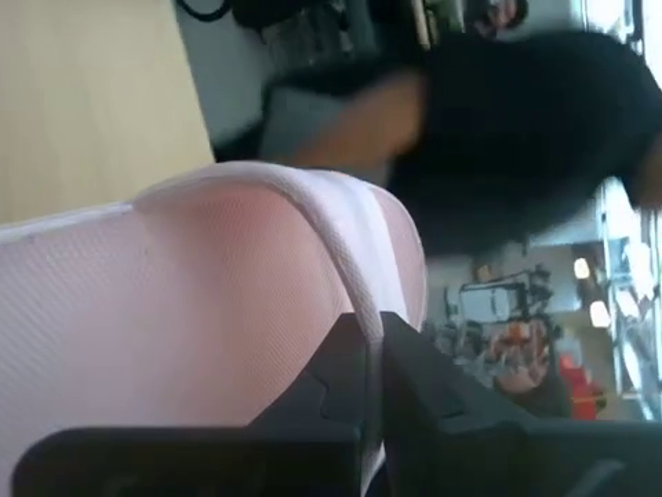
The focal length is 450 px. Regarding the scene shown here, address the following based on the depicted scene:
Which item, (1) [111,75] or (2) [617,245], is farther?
(2) [617,245]

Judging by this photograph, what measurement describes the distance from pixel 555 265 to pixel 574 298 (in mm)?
334

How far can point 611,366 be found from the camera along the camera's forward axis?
380.8 cm

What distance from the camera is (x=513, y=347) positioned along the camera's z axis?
4.009m

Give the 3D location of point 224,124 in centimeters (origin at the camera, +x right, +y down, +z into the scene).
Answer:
(-48.7, -56.2, 204.0)

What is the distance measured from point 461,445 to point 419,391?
0.014 metres

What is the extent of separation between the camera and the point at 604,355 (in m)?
3.844

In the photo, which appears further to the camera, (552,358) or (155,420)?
(552,358)

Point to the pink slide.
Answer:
(366, 296)

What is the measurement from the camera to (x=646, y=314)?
3.794 m

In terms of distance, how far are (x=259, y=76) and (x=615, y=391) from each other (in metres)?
3.777

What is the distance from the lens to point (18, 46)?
33.8 cm

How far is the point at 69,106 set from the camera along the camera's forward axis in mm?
372

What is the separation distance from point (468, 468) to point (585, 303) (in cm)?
453.7

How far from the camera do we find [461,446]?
5.5cm

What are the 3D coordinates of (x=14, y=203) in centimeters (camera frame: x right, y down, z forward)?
(-23.0, -3.3, 32.2)

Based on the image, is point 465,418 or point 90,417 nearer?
point 465,418

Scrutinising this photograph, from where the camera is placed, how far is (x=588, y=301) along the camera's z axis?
3.962 meters
